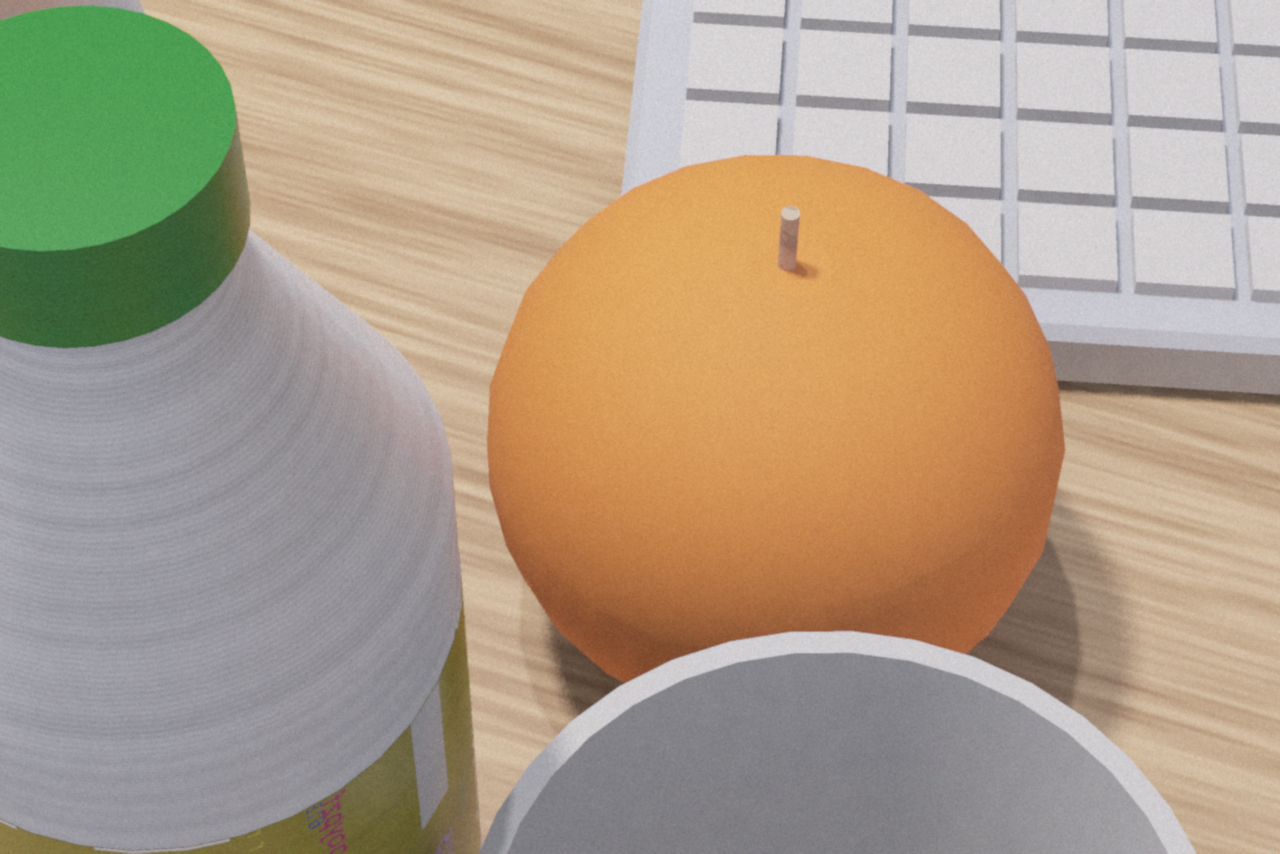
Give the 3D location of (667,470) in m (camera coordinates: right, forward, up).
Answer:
(0.004, 0.366, -0.006)

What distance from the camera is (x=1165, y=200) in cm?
46.3

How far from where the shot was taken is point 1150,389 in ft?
1.507

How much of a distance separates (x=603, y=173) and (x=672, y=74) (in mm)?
21

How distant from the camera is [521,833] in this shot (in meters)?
0.316

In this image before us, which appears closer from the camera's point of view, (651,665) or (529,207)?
(651,665)

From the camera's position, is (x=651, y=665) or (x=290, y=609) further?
(x=651, y=665)

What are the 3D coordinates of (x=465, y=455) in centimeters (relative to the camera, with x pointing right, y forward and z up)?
(-2.8, 45.0, -0.5)

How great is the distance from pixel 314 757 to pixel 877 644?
7.9 centimetres

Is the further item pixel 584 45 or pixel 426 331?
pixel 584 45

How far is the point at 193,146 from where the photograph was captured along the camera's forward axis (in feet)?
0.797

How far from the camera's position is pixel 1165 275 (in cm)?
45.2

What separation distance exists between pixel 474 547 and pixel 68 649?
177mm

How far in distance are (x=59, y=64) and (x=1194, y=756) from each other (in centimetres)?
23.0

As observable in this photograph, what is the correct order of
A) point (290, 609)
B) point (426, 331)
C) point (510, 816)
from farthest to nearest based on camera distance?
1. point (426, 331)
2. point (510, 816)
3. point (290, 609)

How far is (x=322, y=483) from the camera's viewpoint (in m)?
0.268

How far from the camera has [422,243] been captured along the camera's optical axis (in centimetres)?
47.8

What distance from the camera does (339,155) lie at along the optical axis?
1.609ft

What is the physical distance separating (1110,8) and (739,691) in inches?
8.18

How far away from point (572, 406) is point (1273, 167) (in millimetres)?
154

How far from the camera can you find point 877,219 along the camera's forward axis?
1.251ft

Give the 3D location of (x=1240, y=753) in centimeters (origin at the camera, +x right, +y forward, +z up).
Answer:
(9.0, 41.6, -4.9)

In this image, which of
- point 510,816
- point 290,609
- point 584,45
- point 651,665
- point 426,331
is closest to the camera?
point 290,609
